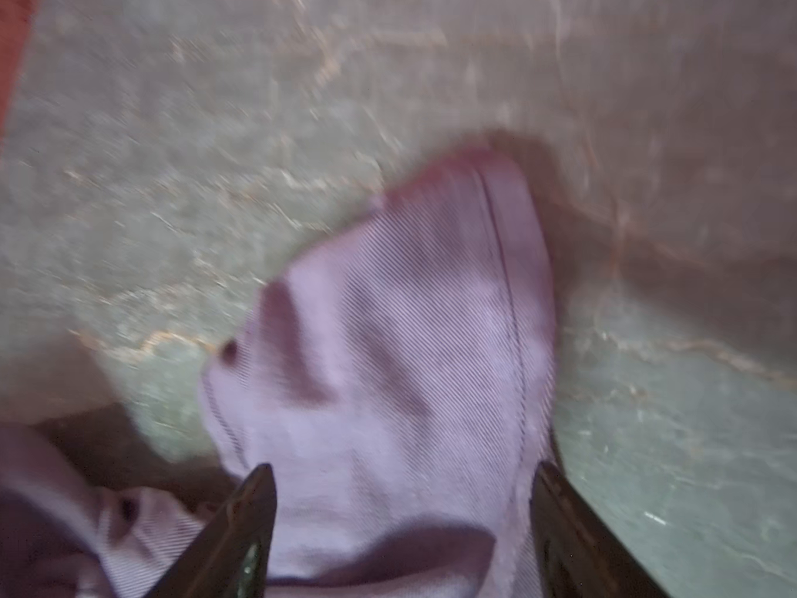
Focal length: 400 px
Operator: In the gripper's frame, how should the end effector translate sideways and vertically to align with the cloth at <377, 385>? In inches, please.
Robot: Move the gripper 0.4 inches left and 1.1 inches down.
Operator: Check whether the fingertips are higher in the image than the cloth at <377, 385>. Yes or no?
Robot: No.
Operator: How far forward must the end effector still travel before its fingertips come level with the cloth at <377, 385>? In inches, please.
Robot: It's 2.6 inches.
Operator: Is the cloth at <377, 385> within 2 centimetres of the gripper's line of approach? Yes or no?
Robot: No.
